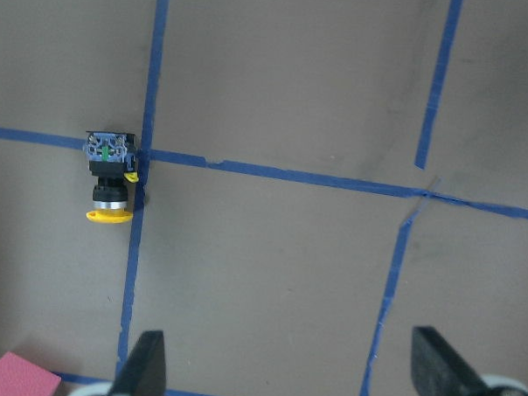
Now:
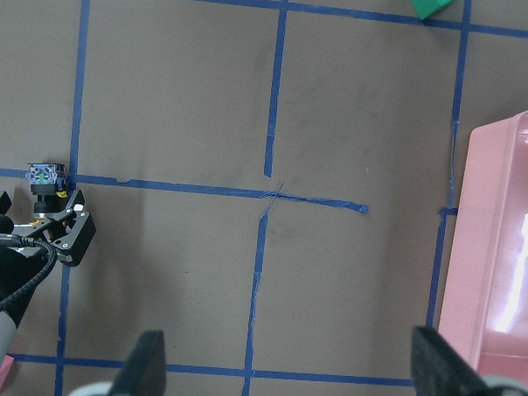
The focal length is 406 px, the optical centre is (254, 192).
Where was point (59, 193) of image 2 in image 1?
[127, 175]
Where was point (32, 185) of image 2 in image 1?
[92, 162]
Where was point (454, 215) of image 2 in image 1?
out of view
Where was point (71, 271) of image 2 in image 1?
[137, 277]
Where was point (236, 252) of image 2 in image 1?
[362, 269]
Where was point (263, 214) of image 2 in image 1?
[406, 221]
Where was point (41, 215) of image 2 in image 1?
[103, 204]
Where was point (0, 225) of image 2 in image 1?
moved
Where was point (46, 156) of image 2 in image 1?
[112, 122]
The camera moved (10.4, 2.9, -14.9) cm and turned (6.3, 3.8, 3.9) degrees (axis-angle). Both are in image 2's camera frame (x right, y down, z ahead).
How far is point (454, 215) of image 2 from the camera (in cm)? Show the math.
Match in image 1: out of view, so can't triangulate
Estimated depth ≈ 53.0 cm
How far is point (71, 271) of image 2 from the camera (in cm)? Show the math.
Match in image 1: (137, 277)
Lens distortion: small
With the camera's turn undone = (137, 277) rotated by (-6.3, -3.8, -3.9) degrees = (111, 337)
Shift in y = 337 − 271 = 66 px
Pixels from centre = 337 − 192 = 145 px
Depth = (focal length × move down − pixels from centre × move ahead) / shift = (406 × 2.9 − 145 × (-14.9)) / 66 = (1177.4 − (-2160.5)) / 66 = 3337.9 / 66 = 50.6 cm
